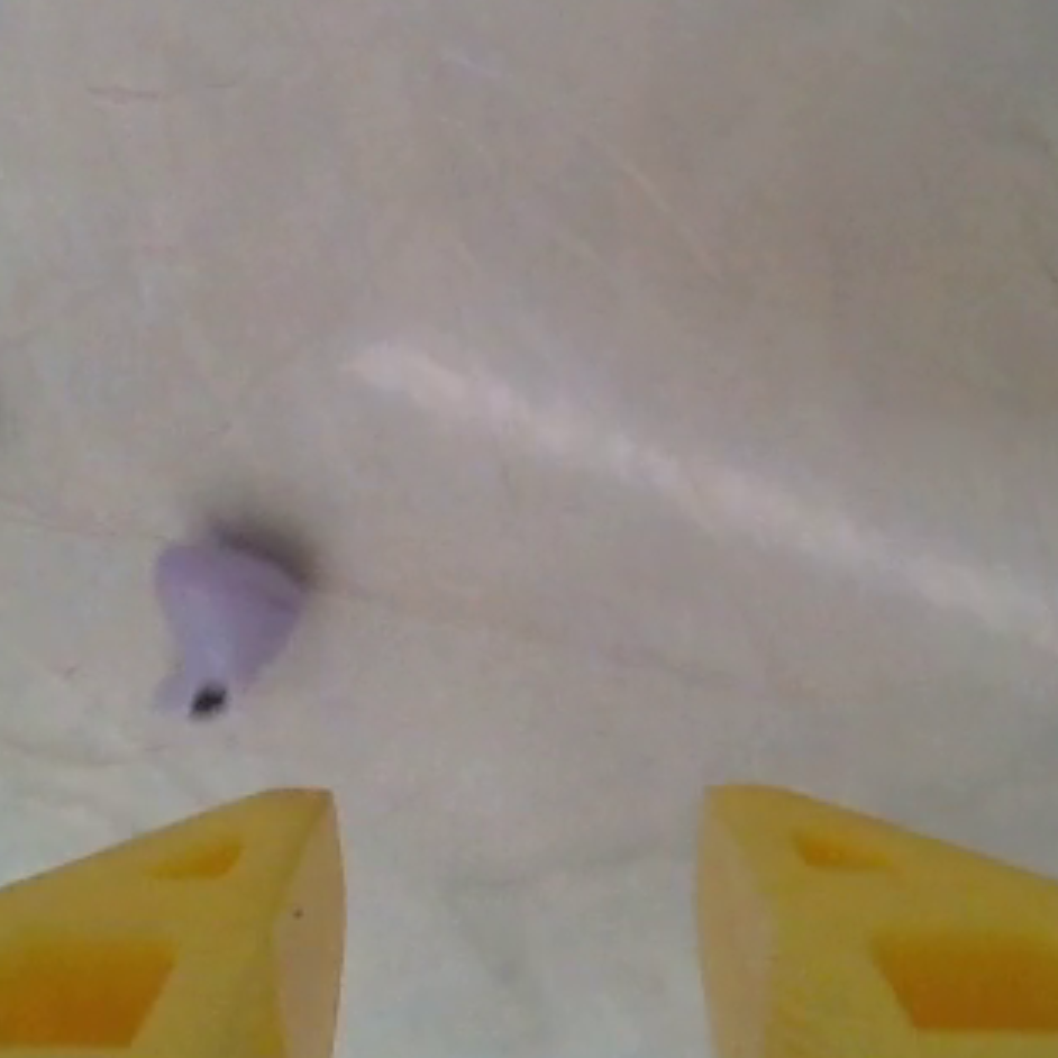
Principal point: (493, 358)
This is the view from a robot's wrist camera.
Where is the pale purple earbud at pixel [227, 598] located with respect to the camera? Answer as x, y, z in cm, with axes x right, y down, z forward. (-2.8, 2.5, 14.0)
